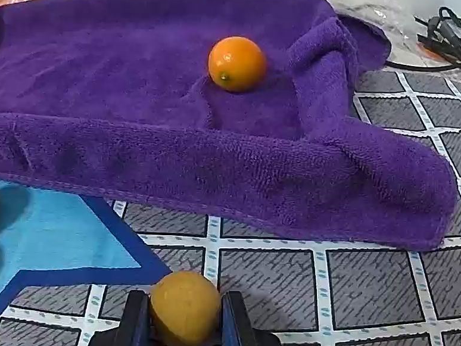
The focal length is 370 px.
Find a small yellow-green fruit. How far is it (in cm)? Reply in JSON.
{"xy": [184, 308], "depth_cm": 10.7}
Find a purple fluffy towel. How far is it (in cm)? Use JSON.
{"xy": [118, 102], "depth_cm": 21.0}
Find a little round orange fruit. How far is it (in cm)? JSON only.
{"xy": [237, 64], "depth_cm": 19.1}
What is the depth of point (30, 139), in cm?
15.3
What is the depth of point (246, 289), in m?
0.131
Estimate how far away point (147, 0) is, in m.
0.280
